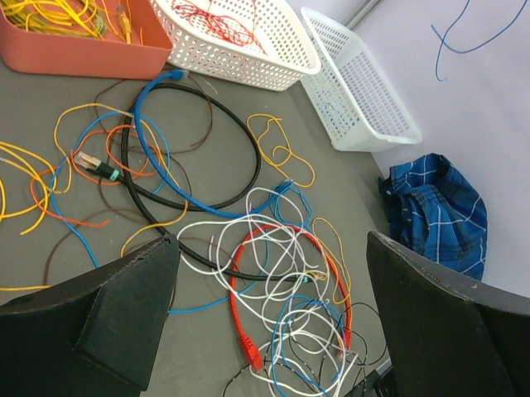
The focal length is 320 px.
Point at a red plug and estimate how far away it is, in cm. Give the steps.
Pixel: (251, 351)
Edge pixels: (244, 335), (258, 370)
Span in the image = √((258 - 244)² + (370 - 335)²) = 38 px
Real span ≈ 3.8 cm
Distance from the camera = focal length · real span / span in the image = 320 · 3.8 / 38 = 32.0 cm
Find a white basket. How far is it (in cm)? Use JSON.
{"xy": [358, 126], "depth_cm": 62.0}
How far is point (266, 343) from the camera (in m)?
0.375
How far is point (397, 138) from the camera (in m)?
0.667
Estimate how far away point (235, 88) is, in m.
0.579
